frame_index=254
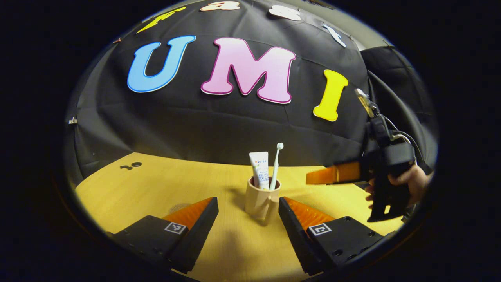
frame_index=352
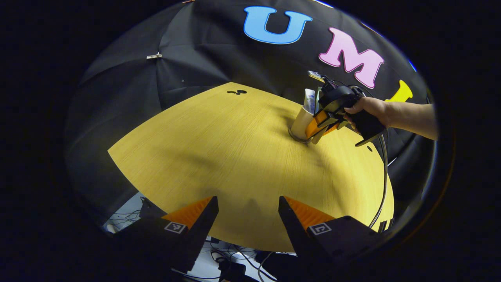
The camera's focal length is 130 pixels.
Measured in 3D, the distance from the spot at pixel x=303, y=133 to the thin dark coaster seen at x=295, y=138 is 34 millimeters.
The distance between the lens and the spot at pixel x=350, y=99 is 187 millimeters.
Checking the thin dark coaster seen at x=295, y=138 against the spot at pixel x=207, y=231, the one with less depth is the spot at pixel x=207, y=231.
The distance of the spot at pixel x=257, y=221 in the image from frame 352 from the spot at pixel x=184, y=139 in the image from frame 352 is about 260 millimeters.
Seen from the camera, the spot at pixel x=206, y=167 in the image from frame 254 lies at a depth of 480 millimeters.
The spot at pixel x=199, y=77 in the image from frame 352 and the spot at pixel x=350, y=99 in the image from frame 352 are 719 millimeters apart.
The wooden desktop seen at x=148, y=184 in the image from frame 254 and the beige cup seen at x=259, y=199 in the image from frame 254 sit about 333 millimeters from each other.
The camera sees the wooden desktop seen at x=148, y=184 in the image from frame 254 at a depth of 273 millimeters.
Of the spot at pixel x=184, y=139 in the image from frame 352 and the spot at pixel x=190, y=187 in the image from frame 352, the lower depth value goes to the spot at pixel x=190, y=187 in the image from frame 352.
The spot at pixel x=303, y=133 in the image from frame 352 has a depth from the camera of 361 millimeters.
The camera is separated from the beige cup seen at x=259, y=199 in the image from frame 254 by 224 millimeters.
